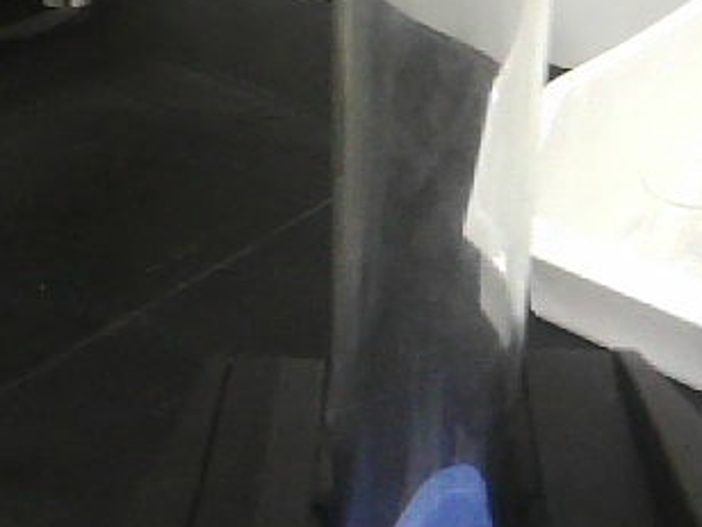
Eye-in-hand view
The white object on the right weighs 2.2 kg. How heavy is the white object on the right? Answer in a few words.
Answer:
2.2 kg.
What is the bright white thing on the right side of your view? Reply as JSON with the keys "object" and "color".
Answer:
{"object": "smooth object with a flat face and a raised edge, exact identity unclear", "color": "white"}
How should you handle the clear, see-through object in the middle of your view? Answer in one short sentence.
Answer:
Grip it gently and steadily, since it may crack or slip if squeezed too hard.
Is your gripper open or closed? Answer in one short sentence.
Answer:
Your gripper's fingers are apart, so it is open.
How far do you reckon the point at 623,363 is from the tube at 445,147?
Answer:
The tube at 445,147 lies at a distance from the point at 623,363 of about 0.030 metres.
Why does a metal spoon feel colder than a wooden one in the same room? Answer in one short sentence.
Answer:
Metal conducts heat away from your hand faster than wood does.
